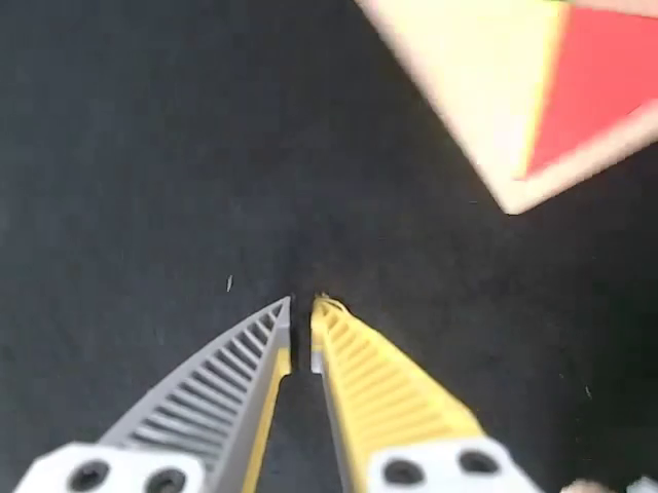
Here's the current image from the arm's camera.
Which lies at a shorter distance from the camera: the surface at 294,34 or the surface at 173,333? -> the surface at 294,34
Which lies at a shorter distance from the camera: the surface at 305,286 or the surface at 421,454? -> the surface at 421,454
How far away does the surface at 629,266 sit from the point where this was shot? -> 7.6 in
